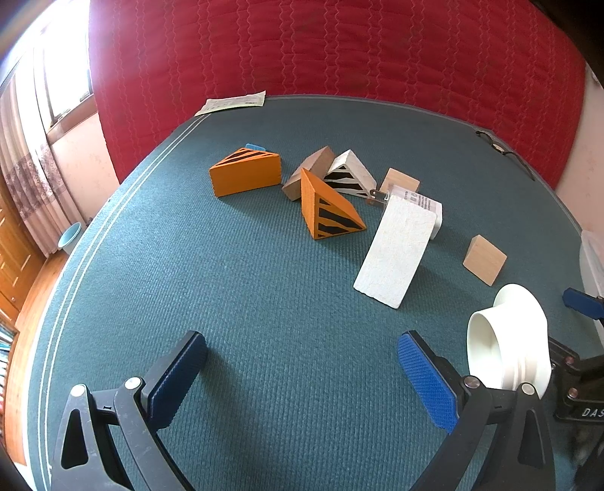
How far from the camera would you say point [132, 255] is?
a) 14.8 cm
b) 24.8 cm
a) 14.8 cm

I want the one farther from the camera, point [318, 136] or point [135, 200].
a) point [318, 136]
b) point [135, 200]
a) point [318, 136]

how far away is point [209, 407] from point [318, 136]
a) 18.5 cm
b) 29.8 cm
b) 29.8 cm

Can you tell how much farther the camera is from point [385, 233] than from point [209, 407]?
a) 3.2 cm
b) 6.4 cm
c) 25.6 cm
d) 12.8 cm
a) 3.2 cm

